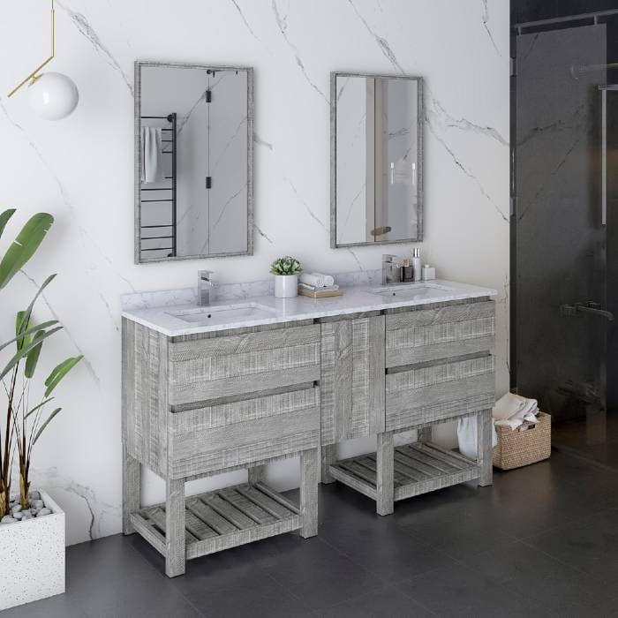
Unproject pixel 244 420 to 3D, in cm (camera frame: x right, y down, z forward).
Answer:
(-23, 40, 320)

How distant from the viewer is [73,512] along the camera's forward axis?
134 inches

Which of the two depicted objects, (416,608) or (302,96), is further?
(302,96)

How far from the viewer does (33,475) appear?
10.8 ft

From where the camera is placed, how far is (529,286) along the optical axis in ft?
14.6

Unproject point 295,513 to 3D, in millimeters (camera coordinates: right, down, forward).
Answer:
(-54, 805, 3488)

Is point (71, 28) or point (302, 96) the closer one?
point (71, 28)

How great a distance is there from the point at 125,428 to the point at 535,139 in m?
2.42

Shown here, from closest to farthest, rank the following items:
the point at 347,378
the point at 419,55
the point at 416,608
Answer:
the point at 416,608 → the point at 347,378 → the point at 419,55

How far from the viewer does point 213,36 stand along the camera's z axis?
3480 millimetres

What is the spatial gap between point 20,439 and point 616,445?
8.75ft

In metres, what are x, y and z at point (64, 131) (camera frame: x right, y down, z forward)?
(-0.88, -0.64, 3.21)

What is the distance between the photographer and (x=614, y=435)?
417cm

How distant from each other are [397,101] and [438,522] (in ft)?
6.11

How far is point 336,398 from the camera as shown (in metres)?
3.46

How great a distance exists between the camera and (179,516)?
10.2 ft

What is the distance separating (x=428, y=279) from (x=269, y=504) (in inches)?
51.6

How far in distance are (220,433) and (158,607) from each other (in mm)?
616

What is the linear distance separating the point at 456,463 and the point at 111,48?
229cm

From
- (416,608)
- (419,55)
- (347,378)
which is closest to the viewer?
(416,608)

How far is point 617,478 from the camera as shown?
4066mm

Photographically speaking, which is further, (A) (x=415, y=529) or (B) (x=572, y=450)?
(B) (x=572, y=450)

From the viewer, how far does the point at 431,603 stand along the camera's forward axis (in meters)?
2.94
